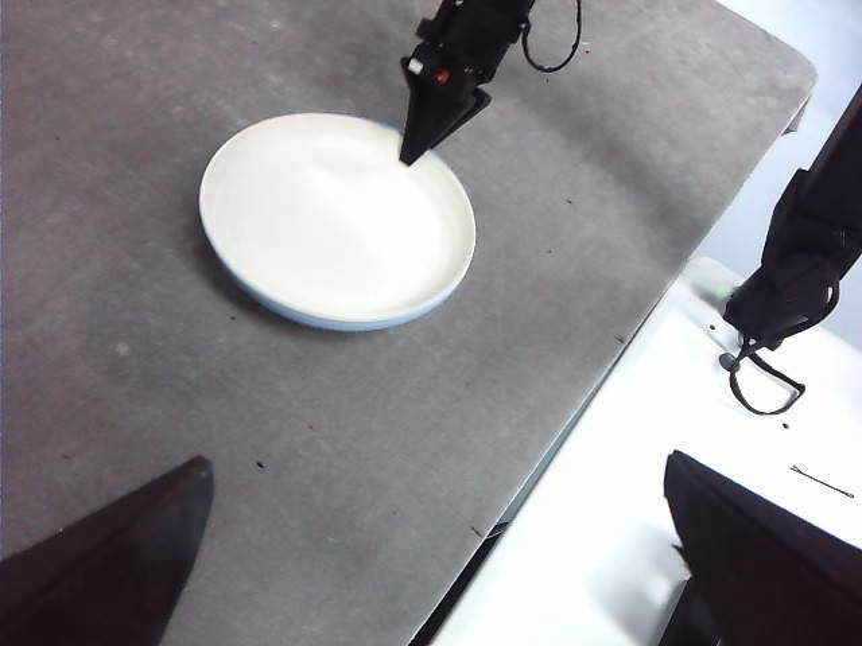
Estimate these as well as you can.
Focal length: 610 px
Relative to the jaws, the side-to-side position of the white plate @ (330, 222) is 9.5 centimetres left.
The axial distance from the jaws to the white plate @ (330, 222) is 41.5 centimetres.
